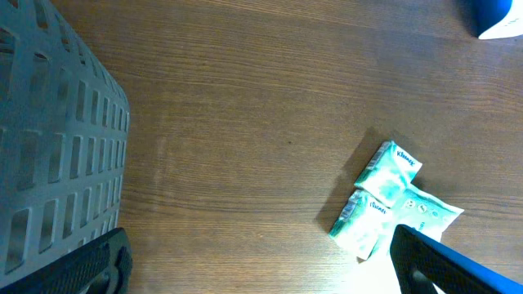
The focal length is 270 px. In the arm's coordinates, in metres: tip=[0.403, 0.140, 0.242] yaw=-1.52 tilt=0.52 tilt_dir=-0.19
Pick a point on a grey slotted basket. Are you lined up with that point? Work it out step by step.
Grey slotted basket: pixel (64, 105)
Spot straight below the gripper: (235, 182)
Gap right in the picture: about -0.104 m
Gap up in the picture: about 0.058 m
Picture right, in the arm's axes = (cos(yaw), sin(yaw)) = (cos(-1.52), sin(-1.52)) = (0.051, -0.999)
Picture up, in the arm's axes = (-sin(yaw), cos(yaw)) = (0.999, 0.051)
Move = gap right * picture right + gap up * picture up = -0.104 * (0.051, -0.999) + 0.058 * (0.999, 0.051) = (0.053, 0.107) m
Target = tip + move = (0.403, 0.140) + (0.053, 0.107) = (0.456, 0.247) m
Length of the move = sqrt(0.053^2 + 0.107^2) = 0.119 m
Lined up (within 0.02 m)? 0.119 >= 0.02, so no
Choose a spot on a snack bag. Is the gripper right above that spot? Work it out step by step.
Snack bag: pixel (393, 167)
Spot straight below the gripper: (235, 182)
Gap right in the picture: about 0.202 m
Gap up in the picture: about 0.022 m
Picture right, in the arm's axes = (cos(yaw), sin(yaw)) = (cos(-1.52), sin(-1.52)) = (0.051, -0.999)
Picture up, in the arm's axes = (-sin(yaw), cos(yaw)) = (0.999, 0.051)
Move = gap right * picture right + gap up * picture up = 0.202 * (0.051, -0.999) + 0.022 * (0.999, 0.051) = (0.032, -0.201) m
Target = tip + move = (0.403, 0.140) + (0.032, -0.201) = (0.435, -0.061) m
Length of the move = sqrt(0.032^2 + (-0.201)^2) = 0.204 m
Lined up (within 0.02 m)? 0.204 >= 0.02, so no
